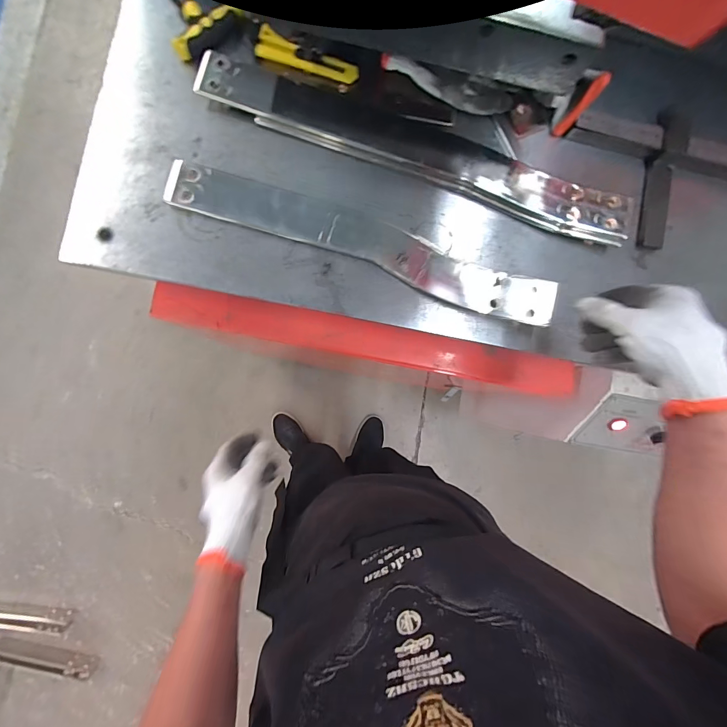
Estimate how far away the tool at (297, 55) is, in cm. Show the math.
Edge pixels: (257, 35), (357, 81)
Physical size parallel to the image plane ≈ 14.3 cm
Apparent size = √((357 − 257)² + (81 − 35)²) = 110 px
Focal length ≈ 360 px
Depth = focal length × physical size ÷ apparent size = 360 × 14.3 ÷ 110 = 46.8 cm
